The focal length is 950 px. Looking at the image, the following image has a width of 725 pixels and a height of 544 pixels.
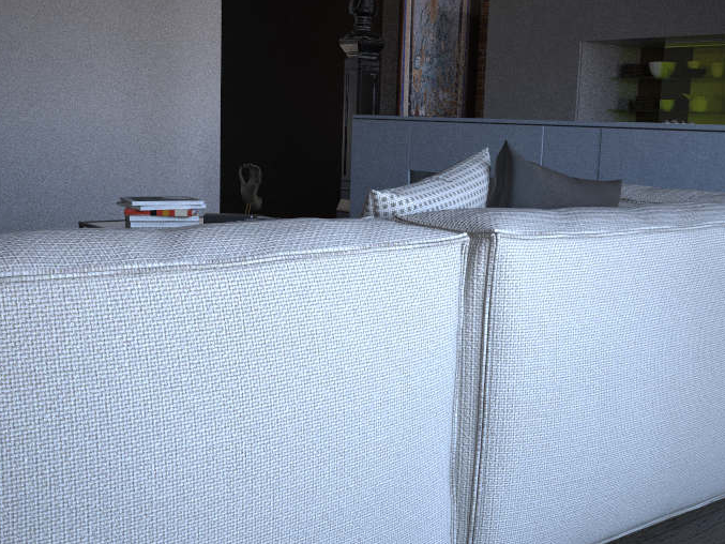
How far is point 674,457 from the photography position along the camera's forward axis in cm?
189

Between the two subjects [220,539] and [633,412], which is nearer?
[220,539]

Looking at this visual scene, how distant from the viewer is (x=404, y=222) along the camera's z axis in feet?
5.62

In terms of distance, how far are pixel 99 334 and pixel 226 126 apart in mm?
9011

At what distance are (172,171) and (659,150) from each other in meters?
4.09

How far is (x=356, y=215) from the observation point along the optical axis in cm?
517

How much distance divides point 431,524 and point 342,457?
0.26 meters

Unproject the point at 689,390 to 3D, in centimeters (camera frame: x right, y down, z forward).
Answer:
(65, 24, 188)

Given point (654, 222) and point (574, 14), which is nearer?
point (654, 222)

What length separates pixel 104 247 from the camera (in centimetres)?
121

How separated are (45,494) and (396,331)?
553mm

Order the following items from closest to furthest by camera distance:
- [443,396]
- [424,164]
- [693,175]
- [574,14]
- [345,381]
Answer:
[345,381]
[443,396]
[693,175]
[424,164]
[574,14]

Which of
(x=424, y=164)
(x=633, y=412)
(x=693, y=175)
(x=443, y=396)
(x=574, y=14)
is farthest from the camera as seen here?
(x=574, y=14)

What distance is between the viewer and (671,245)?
73.2 inches

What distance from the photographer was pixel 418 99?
26.6 feet

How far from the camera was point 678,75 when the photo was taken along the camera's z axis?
6.51 metres

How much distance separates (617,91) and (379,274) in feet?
20.0

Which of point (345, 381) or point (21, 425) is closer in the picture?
point (21, 425)

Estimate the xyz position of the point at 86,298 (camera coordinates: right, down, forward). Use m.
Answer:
(-0.33, 0.03, 1.14)

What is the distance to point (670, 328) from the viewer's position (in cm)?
183

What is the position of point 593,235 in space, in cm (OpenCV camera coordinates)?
(42, -7, 172)

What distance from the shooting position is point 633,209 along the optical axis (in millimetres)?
1968

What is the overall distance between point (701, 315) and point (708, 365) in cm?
11
